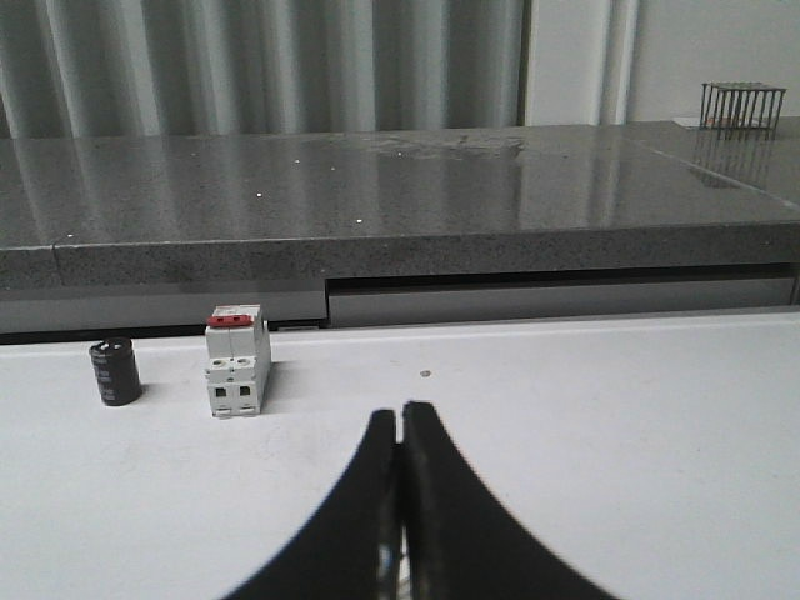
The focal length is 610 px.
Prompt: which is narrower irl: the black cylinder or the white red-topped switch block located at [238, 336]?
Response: The black cylinder.

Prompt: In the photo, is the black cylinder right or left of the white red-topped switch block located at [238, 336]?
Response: Left.

